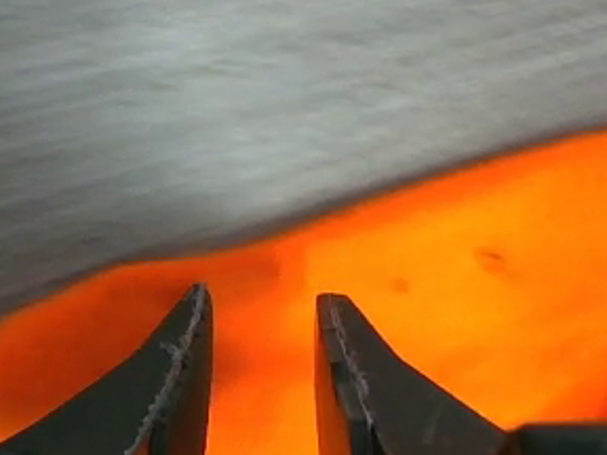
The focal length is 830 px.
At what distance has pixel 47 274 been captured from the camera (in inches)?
5.55

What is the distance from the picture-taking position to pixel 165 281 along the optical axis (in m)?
0.150

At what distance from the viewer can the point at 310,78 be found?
0.158m

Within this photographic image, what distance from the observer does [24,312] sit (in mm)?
141

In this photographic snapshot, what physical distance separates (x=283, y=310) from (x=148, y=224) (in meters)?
0.032

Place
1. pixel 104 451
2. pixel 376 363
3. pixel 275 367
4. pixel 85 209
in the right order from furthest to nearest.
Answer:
pixel 275 367, pixel 85 209, pixel 376 363, pixel 104 451

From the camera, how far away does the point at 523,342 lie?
203mm

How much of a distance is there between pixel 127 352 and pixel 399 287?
61mm

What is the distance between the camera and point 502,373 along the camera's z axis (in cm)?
20.1

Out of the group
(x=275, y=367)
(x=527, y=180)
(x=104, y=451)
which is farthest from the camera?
(x=527, y=180)

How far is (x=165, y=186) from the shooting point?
5.83 inches

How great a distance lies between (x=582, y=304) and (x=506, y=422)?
0.035 m

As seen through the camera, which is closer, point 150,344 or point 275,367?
point 150,344

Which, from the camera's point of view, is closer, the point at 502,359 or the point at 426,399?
the point at 426,399

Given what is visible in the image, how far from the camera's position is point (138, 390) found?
96 millimetres

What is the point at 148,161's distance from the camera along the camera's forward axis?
14.5 cm

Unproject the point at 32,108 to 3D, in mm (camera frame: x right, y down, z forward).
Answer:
(-44, -19, 132)

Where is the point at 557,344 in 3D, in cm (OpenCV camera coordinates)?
(6.3, 2.9, 20.8)

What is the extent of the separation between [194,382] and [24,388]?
0.043 m

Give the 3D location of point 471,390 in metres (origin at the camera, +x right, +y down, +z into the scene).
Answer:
(0.039, 0.038, 0.197)

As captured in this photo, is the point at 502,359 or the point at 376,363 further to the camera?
the point at 502,359
